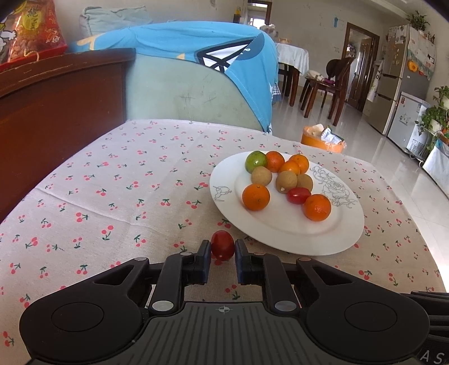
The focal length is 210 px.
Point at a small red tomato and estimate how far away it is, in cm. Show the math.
Pixel: (222, 244)
Endpoints: (221, 230), (224, 261)
Size in pixels = √((224 - 221)² + (261 - 230)²) = 31 px
Actual size ≈ 2.3 cm
Depth = focal length · actual size / size in pixels = 210 · 2.3 / 31 = 15.6 cm
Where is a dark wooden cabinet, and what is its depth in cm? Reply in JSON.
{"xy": [56, 113], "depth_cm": 22.4}
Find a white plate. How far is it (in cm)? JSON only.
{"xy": [295, 233], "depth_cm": 20.3}
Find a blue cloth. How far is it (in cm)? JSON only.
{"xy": [196, 58], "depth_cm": 34.6}
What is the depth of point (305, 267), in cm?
8.5
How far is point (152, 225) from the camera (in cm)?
19.8
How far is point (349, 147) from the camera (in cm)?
166.2
